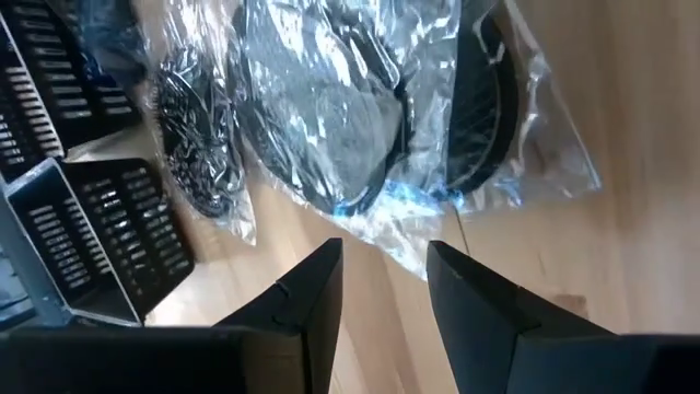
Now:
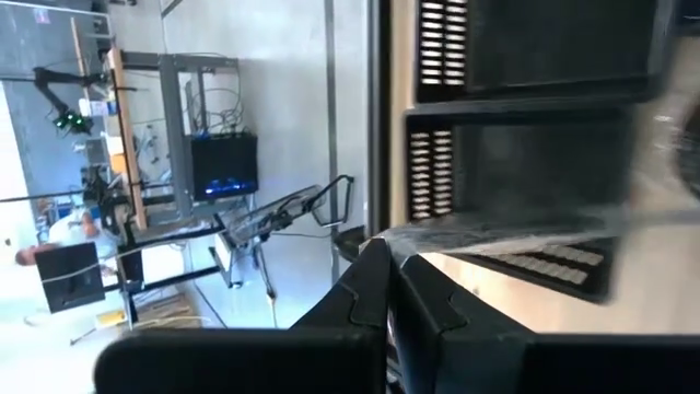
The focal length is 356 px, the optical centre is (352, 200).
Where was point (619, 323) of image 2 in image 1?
hidden
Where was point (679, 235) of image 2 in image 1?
[223, 248]
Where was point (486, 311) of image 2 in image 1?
on the gripper
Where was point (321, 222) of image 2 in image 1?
hidden
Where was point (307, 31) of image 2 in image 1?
hidden
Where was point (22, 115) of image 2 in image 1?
out of view
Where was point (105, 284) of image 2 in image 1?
out of view
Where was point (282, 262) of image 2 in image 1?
hidden
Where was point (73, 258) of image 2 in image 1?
out of view
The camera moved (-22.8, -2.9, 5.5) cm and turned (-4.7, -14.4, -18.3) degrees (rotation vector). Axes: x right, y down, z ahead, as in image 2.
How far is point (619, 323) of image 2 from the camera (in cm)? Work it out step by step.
In image 1: hidden, so can't triangulate
Estimated depth ≈ 24.4 cm
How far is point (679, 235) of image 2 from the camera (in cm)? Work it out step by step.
In image 1: (223, 248)
Lens distortion: small
With the camera's turn undone = (223, 248) rotated by (4.7, 14.4, 18.3) degrees = (313, 190)
Shift in x = 313 - 679 = -366 px
Pixels from centre = 313 - 352 = -39 px
Depth = (focal length · move right - pixels from centre · move ahead) / shift = (356 · (-22.8) - (-39) · 5.5) / (-366) = (-8116.8 - (-214.5)) / (-366) = -7902.3 / (-366) = 21.6 cm
